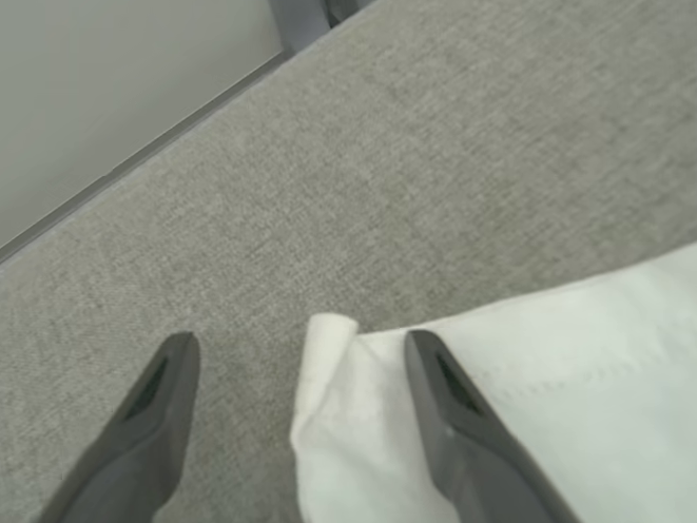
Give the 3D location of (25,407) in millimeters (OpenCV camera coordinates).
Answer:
(-71, 32, 107)

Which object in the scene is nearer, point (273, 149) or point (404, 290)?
point (404, 290)

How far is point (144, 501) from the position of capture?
0.072 metres

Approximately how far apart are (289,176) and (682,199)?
80 millimetres

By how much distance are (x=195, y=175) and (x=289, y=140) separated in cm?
2.5

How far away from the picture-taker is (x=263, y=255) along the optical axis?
114 millimetres

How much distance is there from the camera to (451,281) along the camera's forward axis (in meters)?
0.104

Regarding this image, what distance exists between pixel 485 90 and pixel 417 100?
1.5cm

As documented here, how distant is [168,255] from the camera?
0.389ft

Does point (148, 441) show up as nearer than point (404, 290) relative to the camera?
Yes

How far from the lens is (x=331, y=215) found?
11.6cm

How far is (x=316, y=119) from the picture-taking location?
0.128 m

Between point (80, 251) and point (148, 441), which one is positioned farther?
point (80, 251)

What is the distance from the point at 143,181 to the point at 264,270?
4.4 centimetres

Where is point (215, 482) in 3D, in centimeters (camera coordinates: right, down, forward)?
(-2.5, 4.2, 9.5)

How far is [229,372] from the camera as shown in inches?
4.09

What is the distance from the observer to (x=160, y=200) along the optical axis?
0.126m
